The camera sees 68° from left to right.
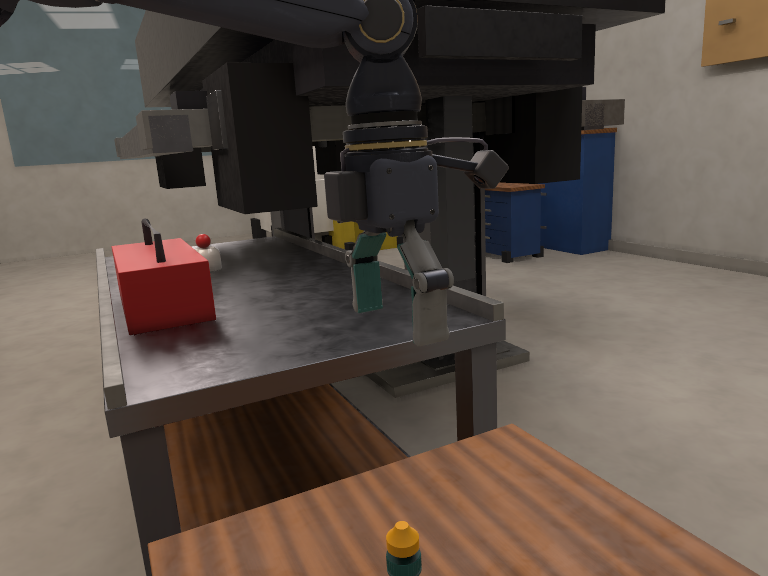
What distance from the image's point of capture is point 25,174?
7.839 meters

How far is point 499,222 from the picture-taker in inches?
239.47

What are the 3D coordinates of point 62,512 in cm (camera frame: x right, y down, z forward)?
(-121.7, 85.0, 214.0)

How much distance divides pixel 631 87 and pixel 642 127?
43.4 cm

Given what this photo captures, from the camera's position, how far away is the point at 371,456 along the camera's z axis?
66.24 inches

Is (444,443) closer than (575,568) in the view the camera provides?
No

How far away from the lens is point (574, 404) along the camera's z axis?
2757mm

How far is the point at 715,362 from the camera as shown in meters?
3.151

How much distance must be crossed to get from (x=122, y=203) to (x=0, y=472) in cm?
674.0

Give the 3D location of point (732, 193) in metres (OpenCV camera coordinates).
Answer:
(3.116, -0.845, 5.052)

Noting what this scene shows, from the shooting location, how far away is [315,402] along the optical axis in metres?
2.066

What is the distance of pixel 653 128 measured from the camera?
18.539 feet

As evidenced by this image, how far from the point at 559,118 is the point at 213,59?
1735mm

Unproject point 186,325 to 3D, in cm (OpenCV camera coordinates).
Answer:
(-47.8, 9.1, 136.6)

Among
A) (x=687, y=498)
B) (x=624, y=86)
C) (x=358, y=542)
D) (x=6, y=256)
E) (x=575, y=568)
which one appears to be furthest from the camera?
(x=6, y=256)

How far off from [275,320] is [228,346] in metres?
0.185

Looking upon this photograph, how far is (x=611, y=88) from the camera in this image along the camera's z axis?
6019mm

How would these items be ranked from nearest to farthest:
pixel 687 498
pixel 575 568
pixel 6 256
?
pixel 575 568 < pixel 687 498 < pixel 6 256

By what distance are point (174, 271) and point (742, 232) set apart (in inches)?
206.30

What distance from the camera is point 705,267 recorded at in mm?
5310

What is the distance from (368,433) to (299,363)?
32.18 inches

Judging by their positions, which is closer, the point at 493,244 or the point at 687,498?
the point at 687,498

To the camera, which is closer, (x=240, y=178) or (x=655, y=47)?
(x=240, y=178)
